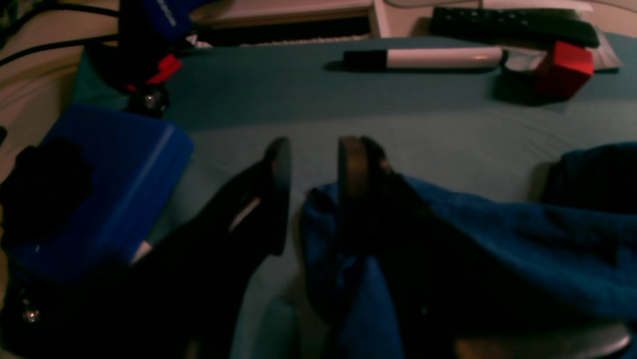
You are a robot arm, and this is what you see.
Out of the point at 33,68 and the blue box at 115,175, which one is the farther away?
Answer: point at 33,68
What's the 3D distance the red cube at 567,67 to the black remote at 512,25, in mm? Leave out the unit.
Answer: 73
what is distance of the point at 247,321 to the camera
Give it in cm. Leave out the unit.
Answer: 16.9
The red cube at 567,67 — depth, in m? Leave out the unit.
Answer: 0.204
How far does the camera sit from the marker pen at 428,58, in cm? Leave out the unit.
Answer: 24.6
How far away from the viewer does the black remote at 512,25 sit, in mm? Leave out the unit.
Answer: 247
